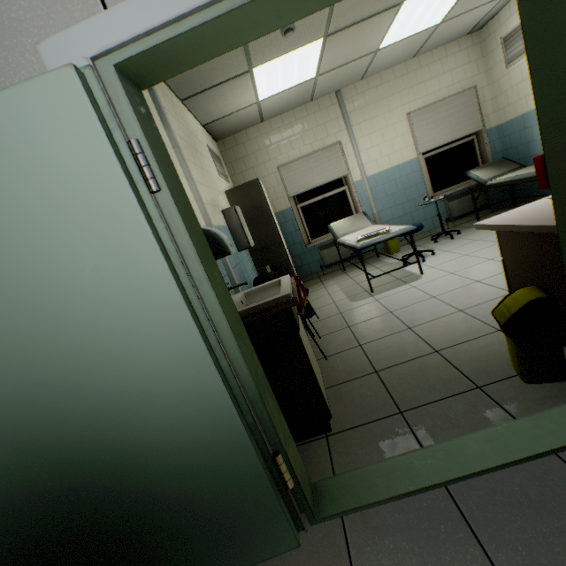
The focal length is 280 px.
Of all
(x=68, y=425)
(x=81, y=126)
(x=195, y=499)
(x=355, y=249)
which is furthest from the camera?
(x=355, y=249)

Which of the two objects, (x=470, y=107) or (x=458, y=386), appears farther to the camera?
(x=470, y=107)

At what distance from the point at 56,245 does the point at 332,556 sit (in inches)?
64.5

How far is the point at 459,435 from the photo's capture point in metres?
1.51

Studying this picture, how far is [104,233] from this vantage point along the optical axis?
0.96 meters

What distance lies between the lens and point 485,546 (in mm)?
1057

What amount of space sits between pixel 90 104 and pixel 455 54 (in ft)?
22.6

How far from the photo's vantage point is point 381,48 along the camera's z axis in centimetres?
442

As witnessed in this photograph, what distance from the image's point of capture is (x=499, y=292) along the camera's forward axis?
2756mm

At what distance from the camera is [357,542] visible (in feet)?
4.01

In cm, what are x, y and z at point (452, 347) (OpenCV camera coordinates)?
(133, 51, 223)

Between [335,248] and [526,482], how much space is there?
16.4 ft

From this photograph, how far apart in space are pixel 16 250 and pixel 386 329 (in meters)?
2.81

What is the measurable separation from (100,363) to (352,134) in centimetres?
589

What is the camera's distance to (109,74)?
0.96 meters

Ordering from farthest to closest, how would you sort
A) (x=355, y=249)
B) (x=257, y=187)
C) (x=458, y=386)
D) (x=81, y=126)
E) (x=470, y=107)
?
(x=470, y=107) → (x=257, y=187) → (x=355, y=249) → (x=458, y=386) → (x=81, y=126)

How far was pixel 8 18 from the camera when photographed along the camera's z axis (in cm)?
93

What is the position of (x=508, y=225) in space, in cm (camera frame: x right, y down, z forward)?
(137, -35, 173)

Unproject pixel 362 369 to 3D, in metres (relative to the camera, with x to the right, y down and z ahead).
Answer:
(0.67, 0.73, 2.40)

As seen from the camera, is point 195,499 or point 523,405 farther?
point 523,405

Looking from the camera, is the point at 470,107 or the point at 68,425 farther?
the point at 470,107

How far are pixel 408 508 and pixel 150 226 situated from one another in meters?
1.61

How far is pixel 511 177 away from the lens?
4.53m
